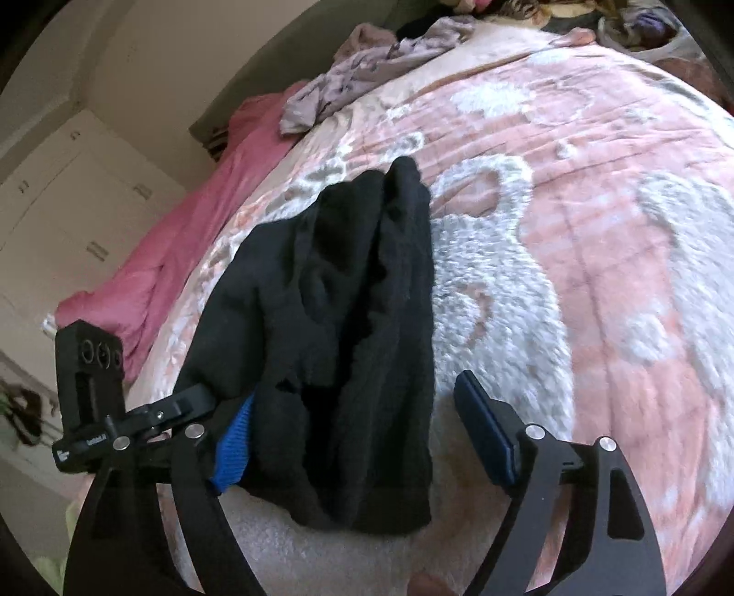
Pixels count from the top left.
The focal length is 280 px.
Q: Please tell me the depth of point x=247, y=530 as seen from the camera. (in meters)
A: 0.135 meters
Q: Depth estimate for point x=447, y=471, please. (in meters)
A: 0.097 meters
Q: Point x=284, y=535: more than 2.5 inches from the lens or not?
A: yes
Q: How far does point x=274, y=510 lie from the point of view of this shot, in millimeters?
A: 135 millimeters
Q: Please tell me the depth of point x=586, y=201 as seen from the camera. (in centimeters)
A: 11.6 centimeters
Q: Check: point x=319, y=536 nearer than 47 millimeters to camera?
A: no
